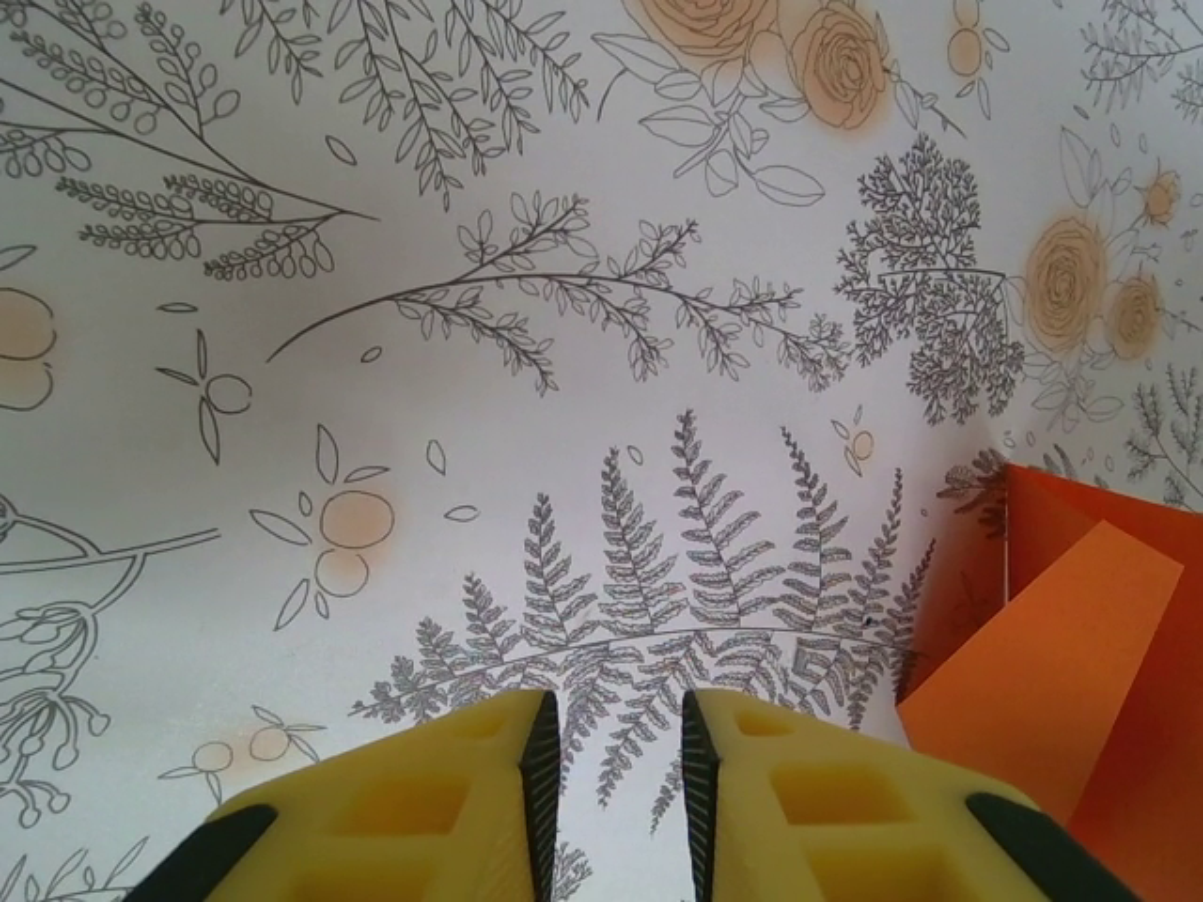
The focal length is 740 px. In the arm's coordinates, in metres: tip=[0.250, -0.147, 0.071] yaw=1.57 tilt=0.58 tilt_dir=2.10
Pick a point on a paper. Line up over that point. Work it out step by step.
Paper: at (598, 352)
Spot straight below the gripper: (470, 584)
Gap right in the picture ≈ 0.028 m
Gap up in the picture ≈ 0.044 m
Picture right, in the arm's axes = (cos(yaw), sin(yaw)) = (cos(1.57), sin(1.57)) = (0.001, 1.000)
Picture up, in the arm's axes = (-sin(yaw), cos(yaw)) = (-1.000, 0.001)
Move = gap right × picture right + gap up × picture up = 0.028 × (0.001, 1.000) + 0.044 × (-1.000, 0.001) = (-0.044, 0.028) m
Goal = tip + move = (0.250, -0.147) + (-0.044, 0.028) = (0.206, -0.119) m
Distance to move = √((-0.044)² + 0.028²) = 0.052 m
Lined up before moving (within 0.02 m)? 0.052 ≥ 0.02, so no
